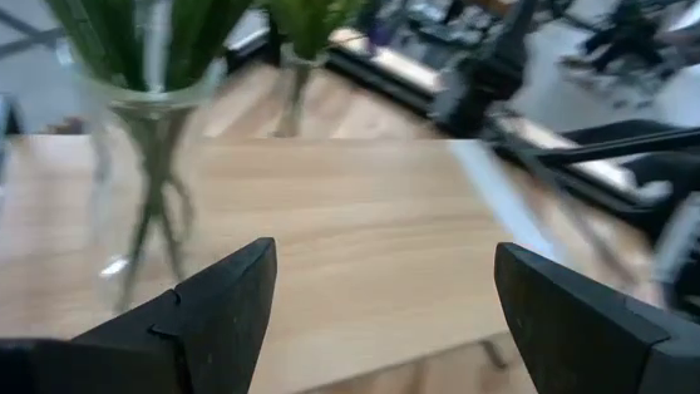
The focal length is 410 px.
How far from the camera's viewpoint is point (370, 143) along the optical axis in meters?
0.378

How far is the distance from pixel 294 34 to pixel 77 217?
11.28 inches

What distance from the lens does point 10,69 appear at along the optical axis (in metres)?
1.635

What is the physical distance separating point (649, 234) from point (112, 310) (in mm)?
811

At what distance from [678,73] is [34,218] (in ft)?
15.420

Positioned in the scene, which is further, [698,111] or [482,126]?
[698,111]

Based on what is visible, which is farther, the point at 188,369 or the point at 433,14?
the point at 433,14

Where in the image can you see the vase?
(146,151)

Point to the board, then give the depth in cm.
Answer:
(353, 239), 29.7 cm

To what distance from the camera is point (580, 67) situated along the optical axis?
3.860 m

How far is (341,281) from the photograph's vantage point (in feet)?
0.884

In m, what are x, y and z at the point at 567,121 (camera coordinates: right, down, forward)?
(1.635, -0.571, 3.004)

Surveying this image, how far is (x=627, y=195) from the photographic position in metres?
0.746

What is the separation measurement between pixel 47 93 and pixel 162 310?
199.8cm

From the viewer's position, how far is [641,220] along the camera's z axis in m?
0.707

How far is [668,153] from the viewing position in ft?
2.226

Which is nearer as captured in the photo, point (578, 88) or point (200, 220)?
point (200, 220)

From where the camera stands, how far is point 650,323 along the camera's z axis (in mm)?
64

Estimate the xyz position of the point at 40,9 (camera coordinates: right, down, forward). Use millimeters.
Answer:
(-1482, -900, 1931)
